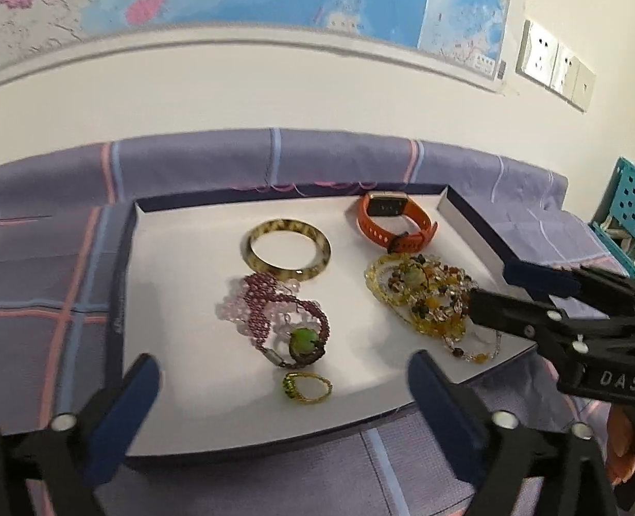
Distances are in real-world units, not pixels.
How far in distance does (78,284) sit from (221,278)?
0.107 metres

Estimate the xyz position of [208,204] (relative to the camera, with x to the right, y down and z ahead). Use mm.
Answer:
(-85, -43, 236)

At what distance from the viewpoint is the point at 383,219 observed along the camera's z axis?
0.946 feet

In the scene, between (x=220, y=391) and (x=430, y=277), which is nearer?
(x=220, y=391)

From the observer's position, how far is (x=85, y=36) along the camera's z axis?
0.585 ft

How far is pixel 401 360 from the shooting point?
0.600ft

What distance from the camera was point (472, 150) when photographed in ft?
1.295

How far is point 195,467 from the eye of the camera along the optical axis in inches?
4.56

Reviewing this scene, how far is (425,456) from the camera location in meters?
0.139

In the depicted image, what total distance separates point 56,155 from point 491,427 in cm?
38.8

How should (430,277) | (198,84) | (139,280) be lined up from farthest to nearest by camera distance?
(198,84)
(430,277)
(139,280)

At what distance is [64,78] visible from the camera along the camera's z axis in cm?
19.6

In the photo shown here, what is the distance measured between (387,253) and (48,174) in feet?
1.126

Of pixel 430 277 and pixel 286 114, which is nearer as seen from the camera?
pixel 430 277

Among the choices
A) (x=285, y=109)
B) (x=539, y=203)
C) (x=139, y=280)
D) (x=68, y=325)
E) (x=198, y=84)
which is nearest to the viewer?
(x=68, y=325)

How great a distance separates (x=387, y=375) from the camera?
17.4cm

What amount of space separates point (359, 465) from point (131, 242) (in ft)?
0.654

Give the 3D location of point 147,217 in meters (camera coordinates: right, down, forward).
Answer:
(-0.131, -0.032, 0.219)

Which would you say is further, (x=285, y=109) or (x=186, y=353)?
(x=285, y=109)

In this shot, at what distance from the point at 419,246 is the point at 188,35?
0.282m

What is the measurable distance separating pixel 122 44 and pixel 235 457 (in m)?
0.331

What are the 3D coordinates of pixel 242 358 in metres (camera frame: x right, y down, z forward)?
(-0.040, 0.055, 0.165)

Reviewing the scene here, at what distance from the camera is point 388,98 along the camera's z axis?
0.323 metres
